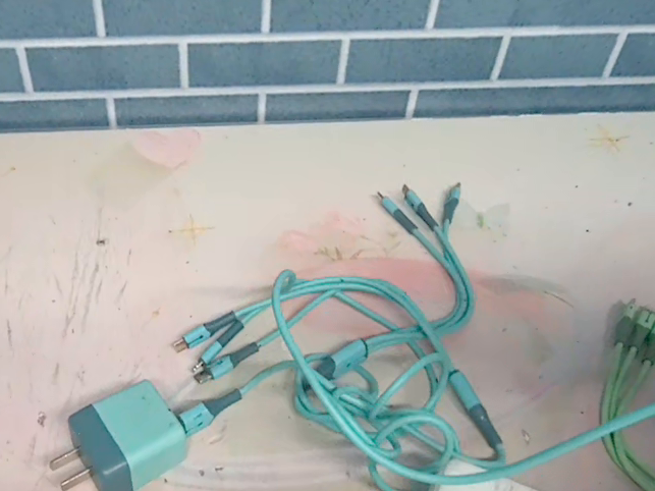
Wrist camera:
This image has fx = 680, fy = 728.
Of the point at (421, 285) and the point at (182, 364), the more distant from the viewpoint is the point at (421, 285).
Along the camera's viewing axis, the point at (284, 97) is 58.9 centimetres out.
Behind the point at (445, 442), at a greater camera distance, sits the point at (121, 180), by 13.3 centimetres.
